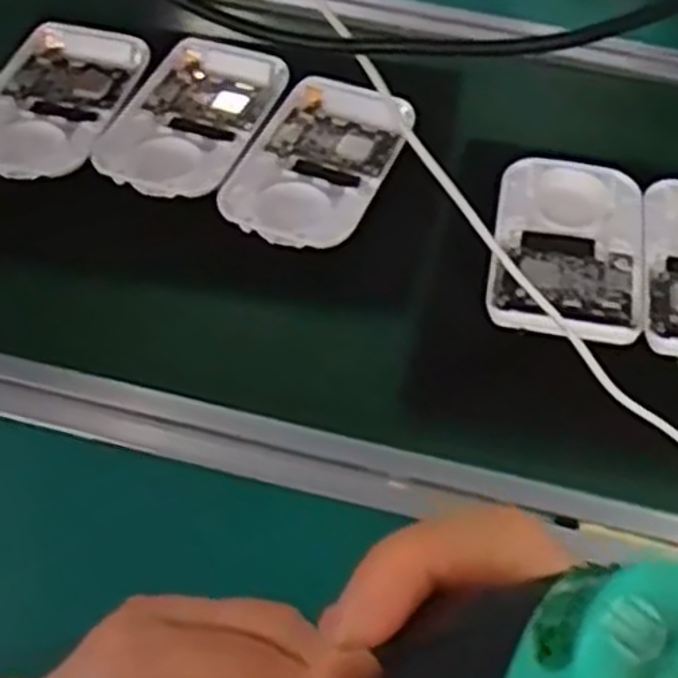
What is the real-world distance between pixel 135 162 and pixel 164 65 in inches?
4.32

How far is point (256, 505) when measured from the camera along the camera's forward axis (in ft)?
1.787

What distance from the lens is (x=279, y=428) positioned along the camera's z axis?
1.782 feet

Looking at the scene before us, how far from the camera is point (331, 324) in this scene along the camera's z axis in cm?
63.6

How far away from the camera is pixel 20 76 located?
724 millimetres

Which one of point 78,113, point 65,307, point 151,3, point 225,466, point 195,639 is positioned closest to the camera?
point 195,639

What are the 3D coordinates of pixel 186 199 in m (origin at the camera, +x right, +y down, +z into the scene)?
(-0.102, -0.094, 0.651)

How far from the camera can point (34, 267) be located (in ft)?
2.013

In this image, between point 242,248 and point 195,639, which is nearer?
point 195,639

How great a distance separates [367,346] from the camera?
2.106 feet

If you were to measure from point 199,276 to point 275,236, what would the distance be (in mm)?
56

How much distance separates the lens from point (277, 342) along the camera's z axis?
632mm

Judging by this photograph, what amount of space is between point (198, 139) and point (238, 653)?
0.454 m

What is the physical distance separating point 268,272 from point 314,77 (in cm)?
16.8

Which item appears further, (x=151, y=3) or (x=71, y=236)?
(x=151, y=3)

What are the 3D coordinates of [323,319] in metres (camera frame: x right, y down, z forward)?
(-0.010, -0.013, 0.634)

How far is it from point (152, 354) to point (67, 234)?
97 millimetres

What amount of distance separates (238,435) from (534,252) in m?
0.230

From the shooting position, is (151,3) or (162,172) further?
(151,3)

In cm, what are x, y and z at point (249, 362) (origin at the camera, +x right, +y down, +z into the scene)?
(-5.8, 1.5, 63.2)

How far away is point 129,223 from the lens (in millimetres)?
636

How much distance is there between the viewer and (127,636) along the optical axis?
32.5cm

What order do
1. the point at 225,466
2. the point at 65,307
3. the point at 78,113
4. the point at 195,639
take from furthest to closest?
the point at 78,113, the point at 65,307, the point at 225,466, the point at 195,639
